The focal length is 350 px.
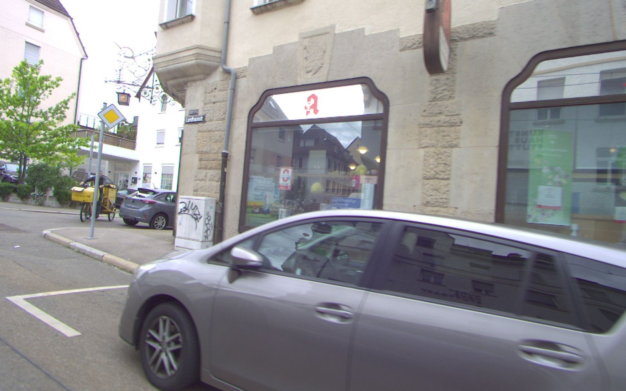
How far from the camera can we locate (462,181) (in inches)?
202

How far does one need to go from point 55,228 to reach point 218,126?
5740 millimetres

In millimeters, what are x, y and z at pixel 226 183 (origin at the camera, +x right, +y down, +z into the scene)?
(-1806, -244, 7275)

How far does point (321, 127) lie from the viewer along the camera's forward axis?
643cm

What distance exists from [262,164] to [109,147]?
2523cm

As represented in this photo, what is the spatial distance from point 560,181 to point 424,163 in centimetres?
175

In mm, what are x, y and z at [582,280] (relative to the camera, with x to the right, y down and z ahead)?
(1254, 381, 1651)

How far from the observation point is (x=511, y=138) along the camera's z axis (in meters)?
5.21

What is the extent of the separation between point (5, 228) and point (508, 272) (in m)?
10.5

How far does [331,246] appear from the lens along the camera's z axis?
3817 mm

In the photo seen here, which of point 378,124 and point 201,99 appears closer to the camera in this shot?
point 378,124

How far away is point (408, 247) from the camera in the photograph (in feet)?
7.36

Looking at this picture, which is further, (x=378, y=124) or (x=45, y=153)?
(x=45, y=153)

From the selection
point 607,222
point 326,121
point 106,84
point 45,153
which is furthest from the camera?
point 45,153

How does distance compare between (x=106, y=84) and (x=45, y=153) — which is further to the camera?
(x=45, y=153)

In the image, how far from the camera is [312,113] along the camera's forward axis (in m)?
6.38

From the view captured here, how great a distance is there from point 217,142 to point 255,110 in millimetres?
1134

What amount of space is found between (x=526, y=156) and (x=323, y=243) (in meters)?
3.37

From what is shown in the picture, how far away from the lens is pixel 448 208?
517 centimetres

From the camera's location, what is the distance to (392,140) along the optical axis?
5688 millimetres

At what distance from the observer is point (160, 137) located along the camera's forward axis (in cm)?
2919

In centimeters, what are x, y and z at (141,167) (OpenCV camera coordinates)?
(-1472, -228, 2992)

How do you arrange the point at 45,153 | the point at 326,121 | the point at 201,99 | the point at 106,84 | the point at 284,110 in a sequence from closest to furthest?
the point at 326,121 < the point at 284,110 < the point at 201,99 < the point at 106,84 < the point at 45,153
